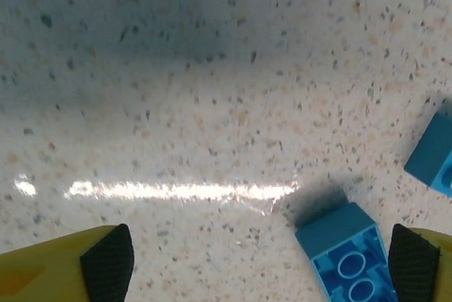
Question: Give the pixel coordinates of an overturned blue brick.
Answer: x=350, y=272

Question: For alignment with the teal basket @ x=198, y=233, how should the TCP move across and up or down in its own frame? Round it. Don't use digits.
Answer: Teal basket not found.

